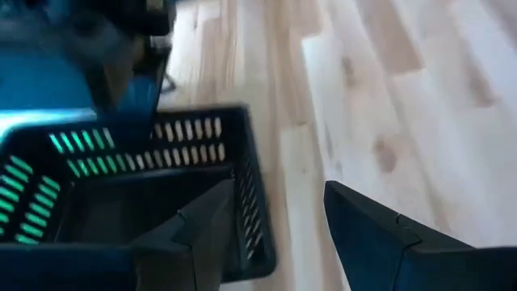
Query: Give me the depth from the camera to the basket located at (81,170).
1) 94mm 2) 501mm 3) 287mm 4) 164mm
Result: 3)
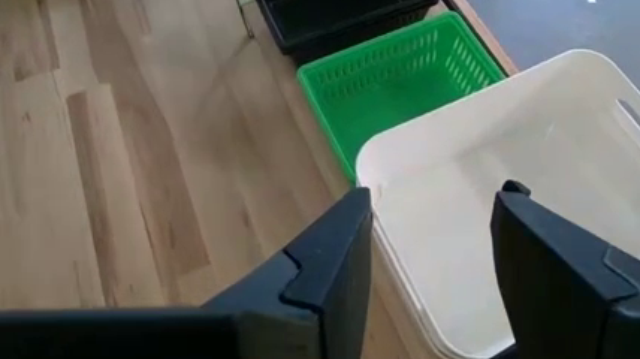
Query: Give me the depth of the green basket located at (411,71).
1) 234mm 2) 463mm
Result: 2)
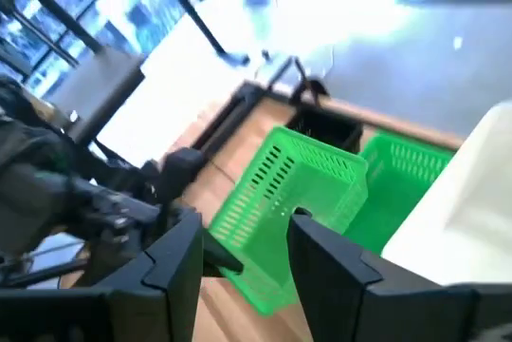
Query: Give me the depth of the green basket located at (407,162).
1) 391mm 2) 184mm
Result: 1)
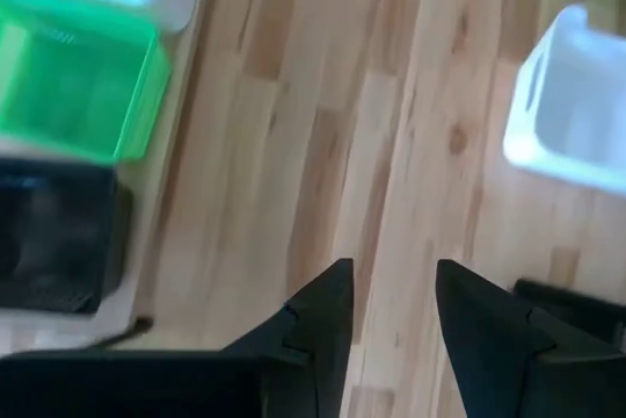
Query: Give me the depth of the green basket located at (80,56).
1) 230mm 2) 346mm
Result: 2)
